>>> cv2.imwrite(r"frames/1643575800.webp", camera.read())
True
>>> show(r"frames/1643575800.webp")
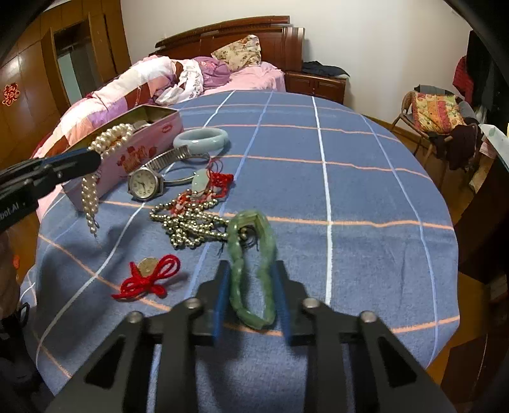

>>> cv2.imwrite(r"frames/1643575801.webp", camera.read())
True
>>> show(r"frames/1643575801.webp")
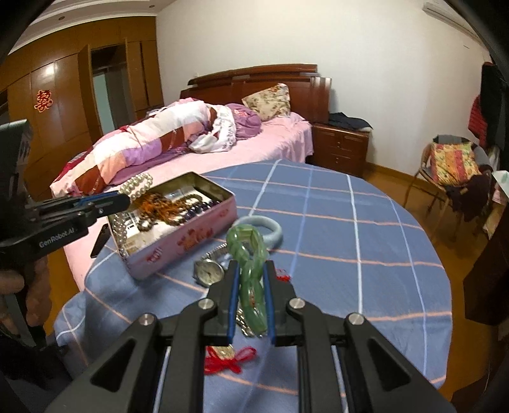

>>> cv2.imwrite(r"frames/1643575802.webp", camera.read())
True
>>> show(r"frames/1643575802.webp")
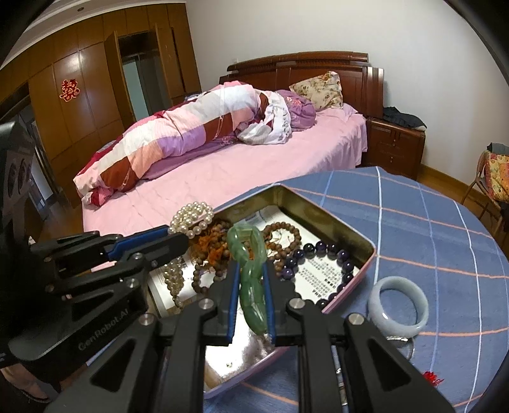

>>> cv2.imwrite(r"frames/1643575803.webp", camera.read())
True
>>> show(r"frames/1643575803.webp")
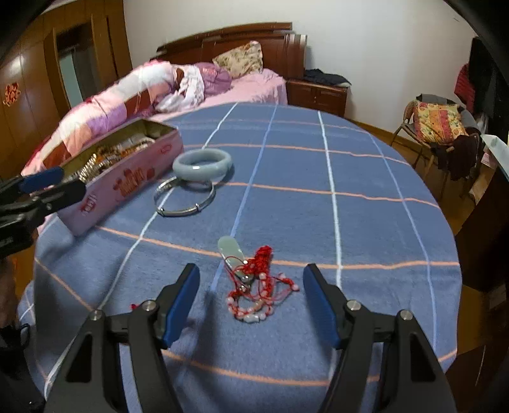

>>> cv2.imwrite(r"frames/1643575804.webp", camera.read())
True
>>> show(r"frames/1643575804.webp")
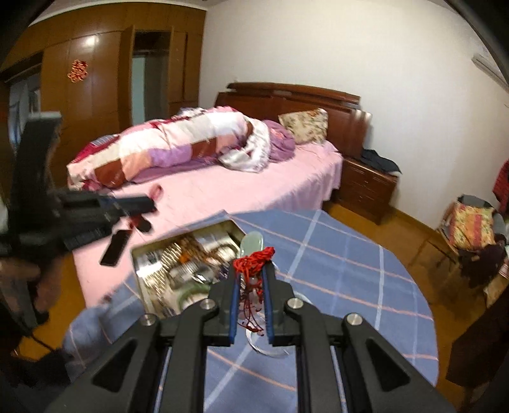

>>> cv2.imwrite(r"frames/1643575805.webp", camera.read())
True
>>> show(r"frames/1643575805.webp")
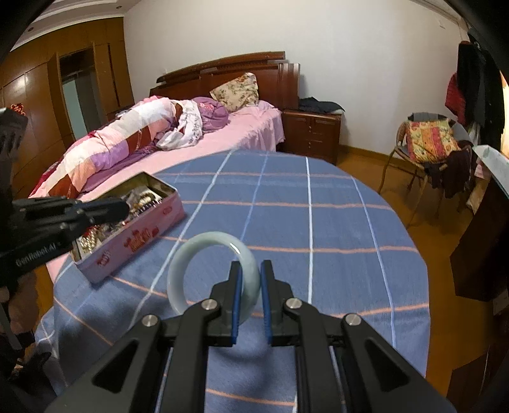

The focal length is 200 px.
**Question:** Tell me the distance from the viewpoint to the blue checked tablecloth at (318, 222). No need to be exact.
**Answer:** 265 mm

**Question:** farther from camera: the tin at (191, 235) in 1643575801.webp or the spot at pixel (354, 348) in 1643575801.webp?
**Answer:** the tin at (191, 235) in 1643575801.webp

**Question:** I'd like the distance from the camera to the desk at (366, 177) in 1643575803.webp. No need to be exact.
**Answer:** 205 mm

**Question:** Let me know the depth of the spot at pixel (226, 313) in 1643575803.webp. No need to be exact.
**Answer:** 122 mm

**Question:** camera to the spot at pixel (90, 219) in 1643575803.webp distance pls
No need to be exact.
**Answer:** 179 mm

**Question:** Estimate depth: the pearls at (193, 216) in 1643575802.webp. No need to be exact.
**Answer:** 158 mm

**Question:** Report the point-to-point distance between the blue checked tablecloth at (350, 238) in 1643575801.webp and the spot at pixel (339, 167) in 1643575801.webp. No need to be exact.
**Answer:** 1574 mm

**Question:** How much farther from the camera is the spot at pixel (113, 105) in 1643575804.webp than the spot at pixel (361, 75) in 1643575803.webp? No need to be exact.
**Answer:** 523 mm

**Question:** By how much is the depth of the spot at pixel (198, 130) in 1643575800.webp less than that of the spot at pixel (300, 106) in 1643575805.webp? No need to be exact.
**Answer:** 1301 mm

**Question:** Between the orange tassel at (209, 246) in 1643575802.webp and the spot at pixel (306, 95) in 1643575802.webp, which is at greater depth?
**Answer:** the spot at pixel (306, 95) in 1643575802.webp

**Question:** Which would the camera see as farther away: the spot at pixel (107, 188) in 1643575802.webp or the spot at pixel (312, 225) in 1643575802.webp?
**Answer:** the spot at pixel (107, 188) in 1643575802.webp

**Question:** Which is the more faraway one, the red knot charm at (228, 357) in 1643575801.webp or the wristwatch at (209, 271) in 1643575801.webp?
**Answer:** the wristwatch

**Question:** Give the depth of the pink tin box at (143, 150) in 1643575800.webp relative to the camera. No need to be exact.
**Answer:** 224 mm

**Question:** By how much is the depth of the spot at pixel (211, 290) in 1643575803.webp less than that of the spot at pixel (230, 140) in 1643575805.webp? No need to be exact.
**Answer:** 908 mm

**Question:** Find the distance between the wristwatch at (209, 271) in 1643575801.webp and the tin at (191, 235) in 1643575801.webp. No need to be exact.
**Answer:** 66 mm

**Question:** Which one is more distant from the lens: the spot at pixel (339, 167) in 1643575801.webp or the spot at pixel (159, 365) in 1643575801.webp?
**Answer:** the spot at pixel (339, 167) in 1643575801.webp

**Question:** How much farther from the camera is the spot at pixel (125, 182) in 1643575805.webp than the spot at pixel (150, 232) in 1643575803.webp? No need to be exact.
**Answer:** 156 mm

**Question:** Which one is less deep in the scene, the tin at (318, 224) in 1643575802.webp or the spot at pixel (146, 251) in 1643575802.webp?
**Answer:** the spot at pixel (146, 251) in 1643575802.webp

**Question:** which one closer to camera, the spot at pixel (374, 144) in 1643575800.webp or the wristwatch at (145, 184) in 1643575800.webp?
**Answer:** the wristwatch at (145, 184) in 1643575800.webp

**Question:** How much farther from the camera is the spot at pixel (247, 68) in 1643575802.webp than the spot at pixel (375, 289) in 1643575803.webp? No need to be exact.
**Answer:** 1737 mm

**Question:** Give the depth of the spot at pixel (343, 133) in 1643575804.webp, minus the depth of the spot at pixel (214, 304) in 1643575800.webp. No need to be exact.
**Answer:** 1446 mm

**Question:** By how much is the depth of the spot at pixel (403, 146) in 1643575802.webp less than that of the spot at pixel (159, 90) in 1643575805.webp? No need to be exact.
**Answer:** 924 mm

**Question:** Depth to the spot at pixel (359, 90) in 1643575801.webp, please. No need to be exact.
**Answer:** 1377 mm

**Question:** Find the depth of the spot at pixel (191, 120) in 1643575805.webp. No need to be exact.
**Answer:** 1070 mm

